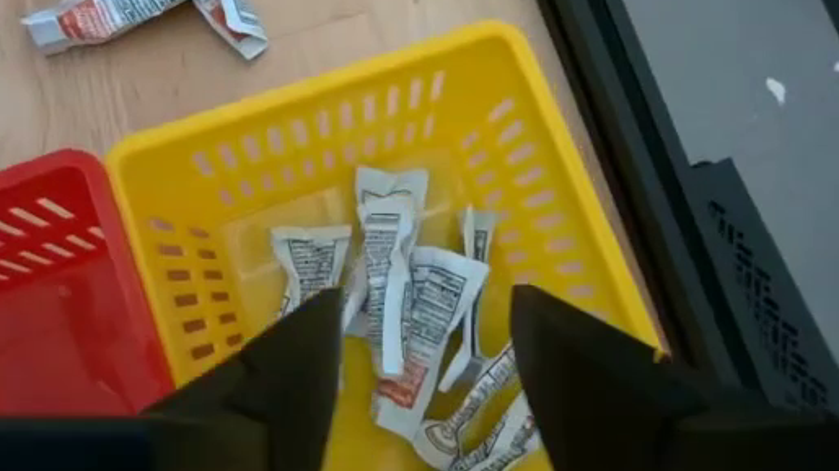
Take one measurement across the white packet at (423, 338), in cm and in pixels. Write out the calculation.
Real size ~ 5.8 cm
Edges: (391, 429), (454, 253)
Size in the image = sqrt((454 - 391)**2 + (429 - 253)**2) = 187 px
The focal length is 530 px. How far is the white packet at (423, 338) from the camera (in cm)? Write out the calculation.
Depth = focal length * real size / size in the image = 530 * 5.8 / 187 = 16.4 cm
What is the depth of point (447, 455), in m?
0.160
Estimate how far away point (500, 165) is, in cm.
16.1
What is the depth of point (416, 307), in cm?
16.7
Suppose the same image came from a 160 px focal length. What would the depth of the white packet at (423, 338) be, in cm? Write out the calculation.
Depth = focal length * real size / size in the image = 160 * 5.8 / 187 = 5.0 cm
